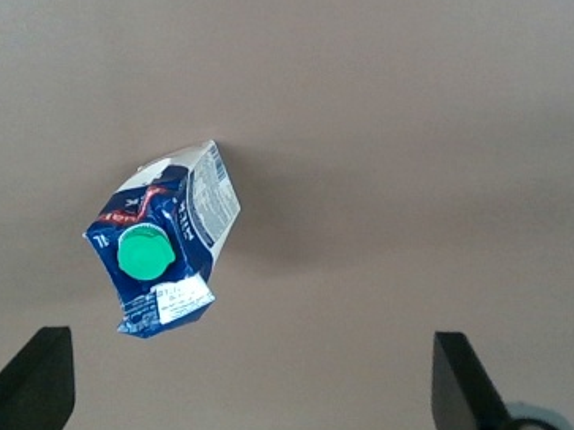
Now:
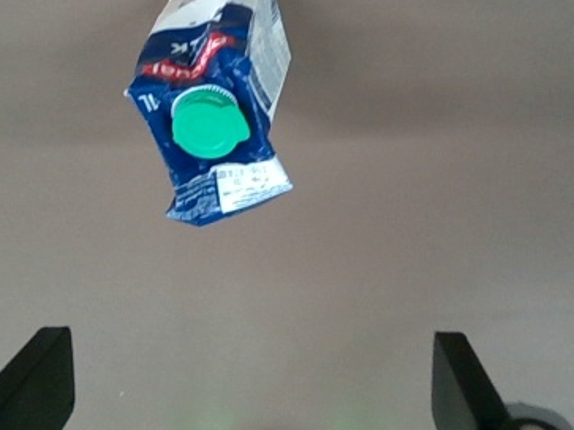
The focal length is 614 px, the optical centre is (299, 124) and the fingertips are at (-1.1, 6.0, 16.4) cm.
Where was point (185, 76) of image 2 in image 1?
[131, 220]
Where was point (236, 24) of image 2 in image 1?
[172, 179]
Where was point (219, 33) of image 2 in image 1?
[155, 186]
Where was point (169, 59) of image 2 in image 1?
[121, 209]
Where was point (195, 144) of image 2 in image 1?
[136, 269]
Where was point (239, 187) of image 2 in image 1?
[173, 302]
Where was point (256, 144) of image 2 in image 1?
[182, 264]
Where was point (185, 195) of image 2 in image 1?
[131, 311]
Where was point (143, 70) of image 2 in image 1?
[99, 218]
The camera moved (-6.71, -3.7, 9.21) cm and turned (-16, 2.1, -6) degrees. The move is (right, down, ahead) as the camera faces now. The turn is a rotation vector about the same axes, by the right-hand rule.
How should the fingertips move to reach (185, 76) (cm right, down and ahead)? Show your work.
Same point in image 1: (131, 220)
Lens distortion: small
Corrected for the turn = (131, 220) rotated by (16, -2.1, 6) degrees = (106, 28)
Disparity in x = 106 - 185 = -79 px
Pixels from centre = 106 - 299 = -193 px
Depth = (focal length * move right - pixels from centre * move ahead) / disparity = (614 * (-6.71) - (-193) * 9.21) / (-79) = (-4119.94 - (-1777.53)) / (-79) = -2342.41 / (-79) = 29.7 cm
Right of the camera = (x - centre x) * depth / focal length = (185 - 299) * 29.7 / 614 = -5.5 cm
Down from the camera = (y - centre y) * depth / focal length = (76 - 124) * 29.7 / 614 = -2.3 cm
From the fingertips = (right, down, depth) - fingertips = (-5.5, -2.3, 29.7) - (-1.1, 6.0, 16.4) = (-4.4, -8.3, 13.3) cm
Would closing now pinch that exact spot? no
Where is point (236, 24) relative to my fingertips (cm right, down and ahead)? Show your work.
Same point in image 1: (172, 179)
Lens distortion: small
Corrected for the turn = (172, 179) rotated by (16, -2.1, 6) degrees = (150, -9)
Disparity in x = 150 - 236 = -86 px
Pixels from centre = 150 - 299 = -149 px
Depth = (focal length * move right - pixels from centre * move ahead) / disparity = (614 * (-6.71) - (-149) * 9.21) / (-86) = (-4119.94 - (-1372.29)) / (-86) = -2747.65 / (-86) = 31.9 cm
Right of the camera = (x - centre x) * depth / focal length = (236 - 299) * 31.9 / 614 = -3.3 cm
Down from the camera = (y - centre y) * depth / focal length = (24 - 124) * 31.9 / 614 = -5.2 cm
From the fingertips = (right, down, depth) - fingertips = (-3.3, -5.2, 31.9) - (-1.1, 6.0, 16.4) = (-2.2, -11.2, 15.5) cm
Would closing now pinch that exact spot? no
